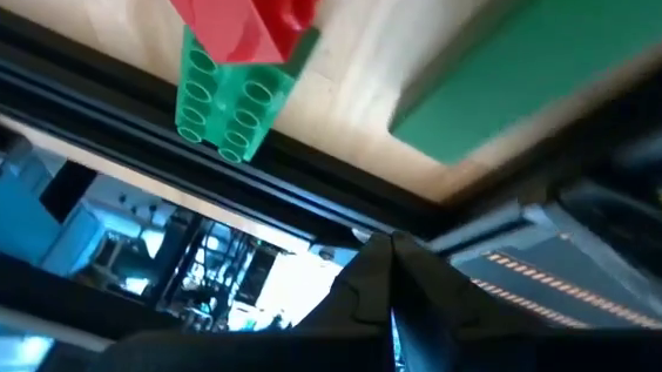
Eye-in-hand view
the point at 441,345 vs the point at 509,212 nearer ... the point at 441,345
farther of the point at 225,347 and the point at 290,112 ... the point at 290,112
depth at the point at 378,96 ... 12.3cm
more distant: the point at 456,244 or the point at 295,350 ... the point at 456,244
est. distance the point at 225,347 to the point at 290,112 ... 12.2cm
